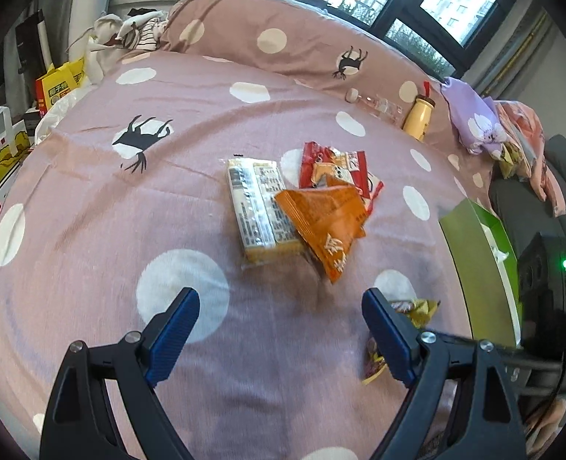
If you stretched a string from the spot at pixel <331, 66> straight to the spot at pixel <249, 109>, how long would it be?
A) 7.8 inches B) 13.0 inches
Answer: B
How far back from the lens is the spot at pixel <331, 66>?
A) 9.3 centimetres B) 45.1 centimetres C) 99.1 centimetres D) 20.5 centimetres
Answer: B
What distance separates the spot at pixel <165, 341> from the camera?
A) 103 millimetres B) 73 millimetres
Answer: B
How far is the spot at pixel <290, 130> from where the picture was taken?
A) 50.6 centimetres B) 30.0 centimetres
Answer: B
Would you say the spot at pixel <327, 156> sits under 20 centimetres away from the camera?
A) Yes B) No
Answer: B
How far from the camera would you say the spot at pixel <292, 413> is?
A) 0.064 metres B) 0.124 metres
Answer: B
